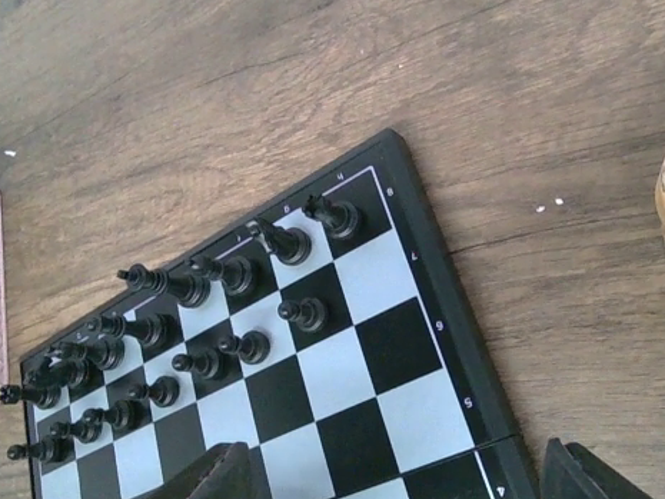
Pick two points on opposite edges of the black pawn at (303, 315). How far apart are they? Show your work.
Physical size: about 2.0 cm
Opposite edges: (279, 315), (326, 315)
Size in pixels = 326 - 279 = 47 px
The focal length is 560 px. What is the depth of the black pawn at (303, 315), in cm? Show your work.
Distance = focal length * physical size / size in pixels = 560 * 2.0 / 47 = 23.8 cm
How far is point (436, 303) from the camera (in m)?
0.227
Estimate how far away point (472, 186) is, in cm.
24.6
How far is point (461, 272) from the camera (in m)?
0.241
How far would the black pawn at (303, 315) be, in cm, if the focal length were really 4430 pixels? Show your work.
Distance = focal length * physical size / size in pixels = 4430 * 2.0 / 47 = 188.5 cm
